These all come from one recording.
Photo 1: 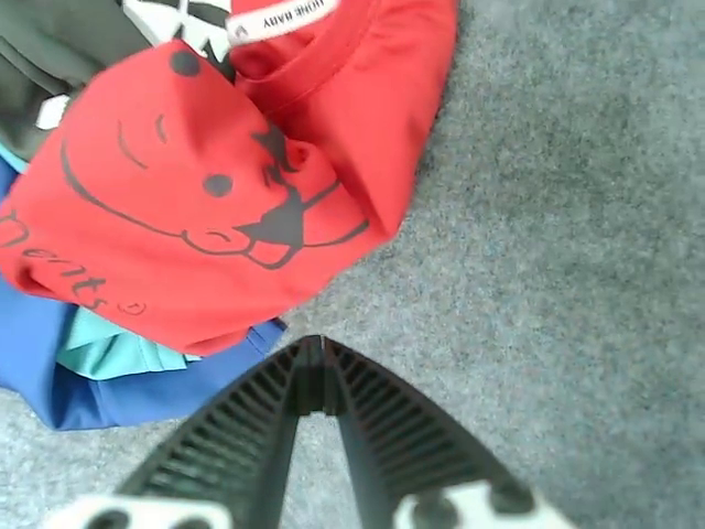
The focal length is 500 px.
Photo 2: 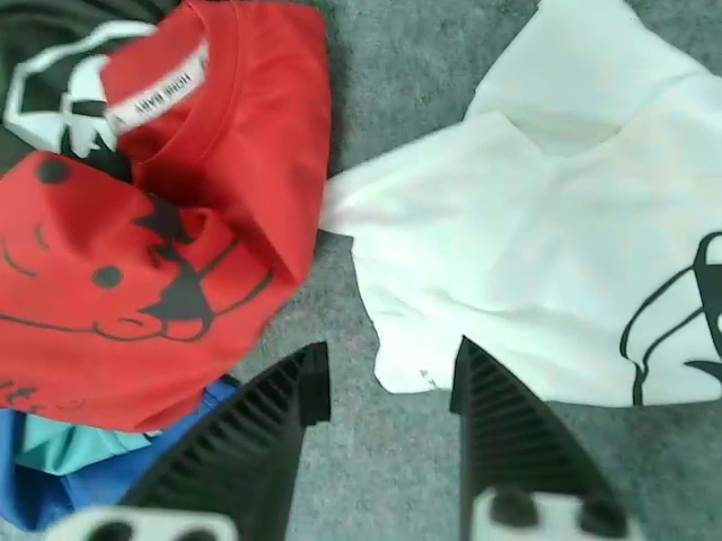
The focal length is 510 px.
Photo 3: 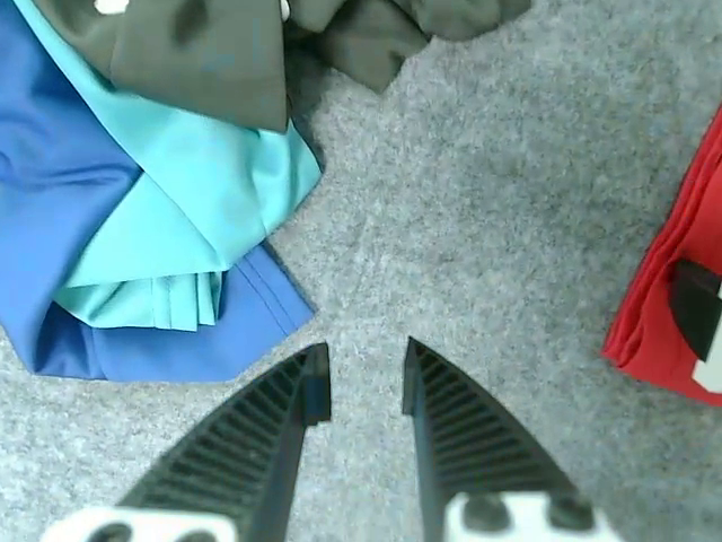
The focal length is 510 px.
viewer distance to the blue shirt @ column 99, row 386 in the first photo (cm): 26
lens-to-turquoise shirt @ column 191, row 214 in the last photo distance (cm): 20
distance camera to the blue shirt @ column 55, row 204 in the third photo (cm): 20
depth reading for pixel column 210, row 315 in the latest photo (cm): 23
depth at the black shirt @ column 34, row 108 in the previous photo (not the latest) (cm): 22
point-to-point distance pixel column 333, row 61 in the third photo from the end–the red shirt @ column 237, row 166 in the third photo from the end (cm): 7
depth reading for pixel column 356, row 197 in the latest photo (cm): 23
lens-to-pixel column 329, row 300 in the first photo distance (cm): 26
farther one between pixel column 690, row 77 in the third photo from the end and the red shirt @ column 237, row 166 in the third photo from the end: pixel column 690, row 77 in the third photo from the end
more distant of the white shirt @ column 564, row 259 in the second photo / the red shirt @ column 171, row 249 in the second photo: white shirt
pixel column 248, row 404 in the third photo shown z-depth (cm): 11
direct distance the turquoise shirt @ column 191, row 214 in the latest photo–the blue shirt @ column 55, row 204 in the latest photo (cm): 5
